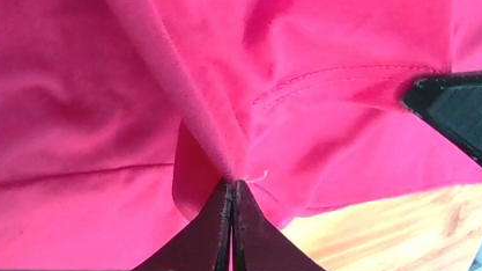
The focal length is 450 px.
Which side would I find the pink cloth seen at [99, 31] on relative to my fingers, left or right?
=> left
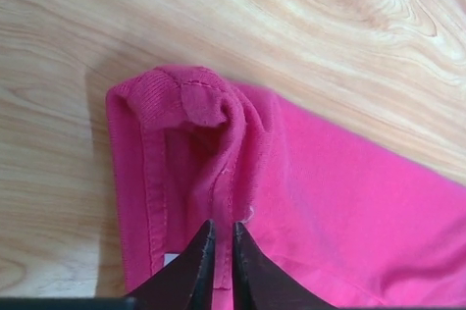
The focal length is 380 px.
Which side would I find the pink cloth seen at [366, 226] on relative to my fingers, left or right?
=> right
